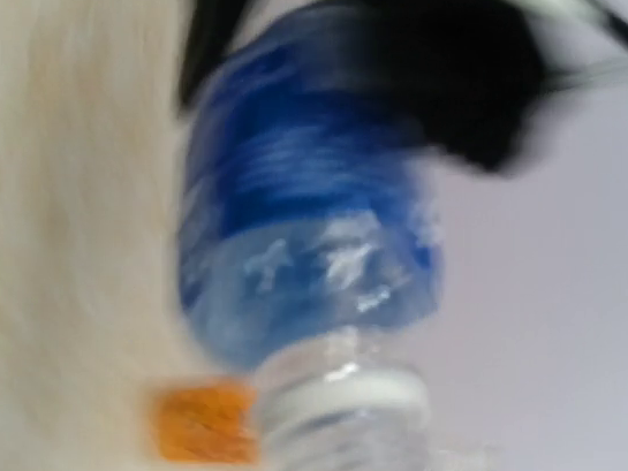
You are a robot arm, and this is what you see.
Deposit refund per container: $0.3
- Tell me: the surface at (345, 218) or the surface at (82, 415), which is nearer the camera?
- The surface at (345, 218)
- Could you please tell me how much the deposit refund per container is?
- The deposit refund is $0.3 per container.
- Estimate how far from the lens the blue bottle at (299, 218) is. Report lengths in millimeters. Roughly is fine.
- 105 mm
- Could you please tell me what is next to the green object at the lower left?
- The object at the lower left is actually orange rather than green, and it is next to the clear part with the white band.
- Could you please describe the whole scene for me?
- This is a blurry close-up of a bottle with a bright blue label, with a clear, ridged part and a white band below it. A dark shape, which may be part of a gripper, covers the top, and a small orange object sits at the lower left. The background is beige on the left and pale lavender-grey on the right.
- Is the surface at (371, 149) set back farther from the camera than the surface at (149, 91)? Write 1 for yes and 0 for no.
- 0
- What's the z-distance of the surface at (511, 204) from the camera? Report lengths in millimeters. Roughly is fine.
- 786 mm
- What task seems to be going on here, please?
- It looks as though something is being picked up or moved by a gripper, though the blur makes it hard to be certain.
